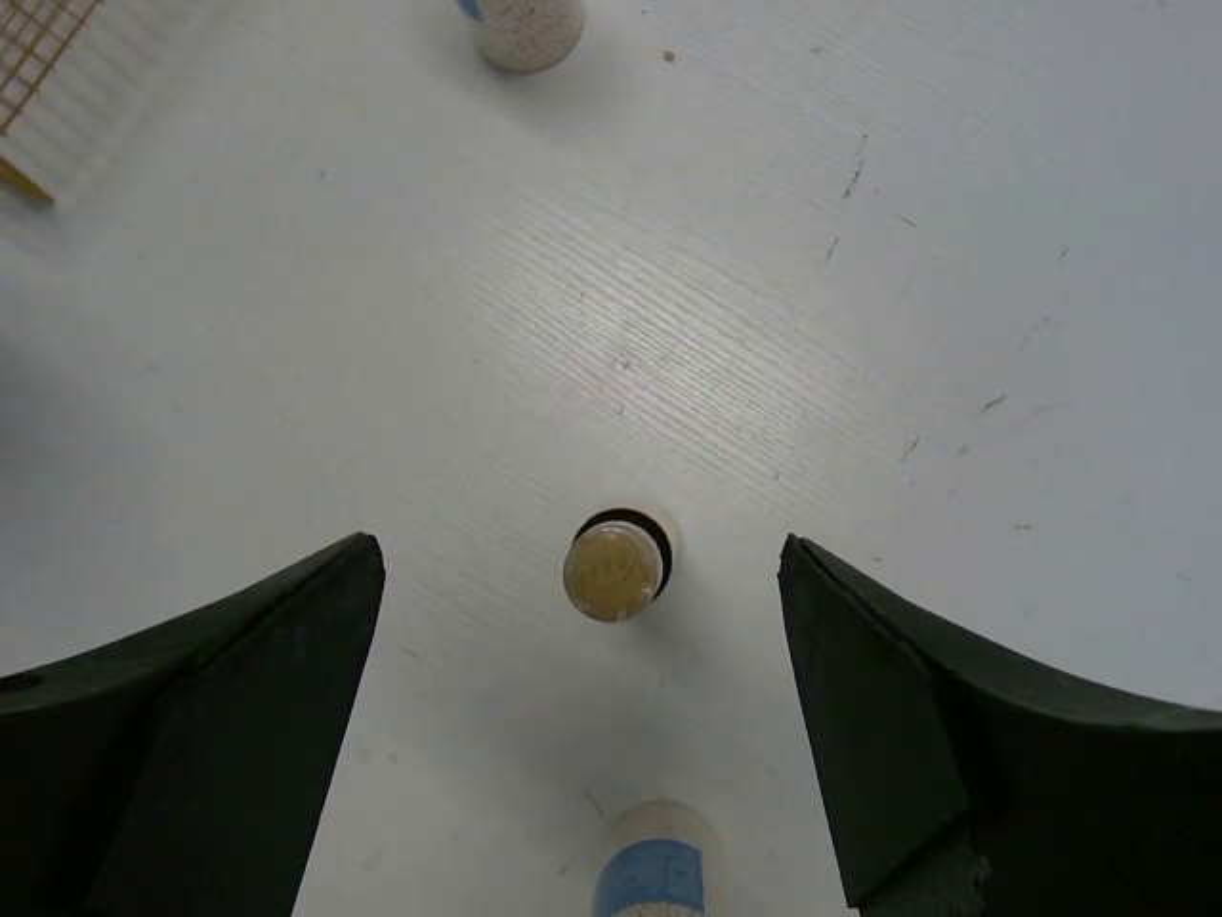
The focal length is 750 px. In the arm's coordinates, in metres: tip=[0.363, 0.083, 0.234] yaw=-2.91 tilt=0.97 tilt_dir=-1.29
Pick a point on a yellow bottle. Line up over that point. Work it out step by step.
Yellow bottle: pixel (617, 570)
Where the gripper would land: (606, 545)
Error right in the image ≈ 0.003 m
Error up in the image ≈ -0.007 m
Image right, in the arm's axes = (cos(yaw), sin(yaw)) = (cos(-2.91), sin(-2.91)) = (-0.973, -0.230)
Image up, in the arm's axes = (-sin(yaw), cos(yaw)) = (0.230, -0.973)
Move = error right * image right + error up * image up = 0.003 * (-0.973, -0.230) + (-0.007) * (0.230, -0.973) = (-0.005, 0.006) m
Goal = tip + move = (0.363, 0.083) + (-0.005, 0.006) = (0.358, 0.089) m
Length of the move = sqrt((-0.005)^2 + 0.006^2) = 0.008 m
Already lined up (within 0.02 m)? 0.008 < 0.02, so yes
